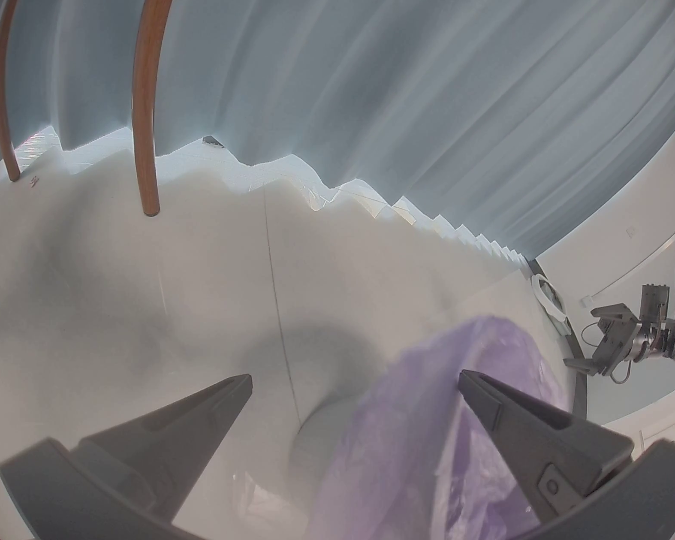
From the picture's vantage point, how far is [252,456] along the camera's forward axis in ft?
0.642

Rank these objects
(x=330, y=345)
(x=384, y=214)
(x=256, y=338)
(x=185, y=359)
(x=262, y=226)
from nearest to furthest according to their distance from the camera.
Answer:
(x=185, y=359), (x=256, y=338), (x=330, y=345), (x=262, y=226), (x=384, y=214)

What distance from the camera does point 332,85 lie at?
347 millimetres

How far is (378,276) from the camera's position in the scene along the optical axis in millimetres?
468

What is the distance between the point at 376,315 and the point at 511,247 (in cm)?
137.6

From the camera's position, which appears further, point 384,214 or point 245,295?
point 384,214

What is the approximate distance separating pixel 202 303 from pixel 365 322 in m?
0.260

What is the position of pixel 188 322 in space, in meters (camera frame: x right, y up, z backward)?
(-0.185, -0.065, -0.244)

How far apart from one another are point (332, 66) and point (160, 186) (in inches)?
14.82

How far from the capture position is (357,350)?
1.134ft

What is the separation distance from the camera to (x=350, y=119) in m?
0.374

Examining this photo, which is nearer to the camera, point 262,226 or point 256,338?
point 256,338

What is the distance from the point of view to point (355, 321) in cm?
37.5

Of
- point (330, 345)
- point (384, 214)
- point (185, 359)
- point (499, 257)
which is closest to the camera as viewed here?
point (185, 359)

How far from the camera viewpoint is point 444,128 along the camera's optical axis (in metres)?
0.429

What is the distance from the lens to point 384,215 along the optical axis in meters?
0.620

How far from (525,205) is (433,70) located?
2.606 feet

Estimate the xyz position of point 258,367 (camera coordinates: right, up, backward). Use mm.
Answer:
(-101, -123, -262)

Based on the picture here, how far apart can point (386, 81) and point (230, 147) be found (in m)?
0.323

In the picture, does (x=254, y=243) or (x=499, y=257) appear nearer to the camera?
(x=254, y=243)

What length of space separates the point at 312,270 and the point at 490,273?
84.6 centimetres

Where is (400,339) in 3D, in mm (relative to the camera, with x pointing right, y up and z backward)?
(117, -132, -398)

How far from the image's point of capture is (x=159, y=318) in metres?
0.226
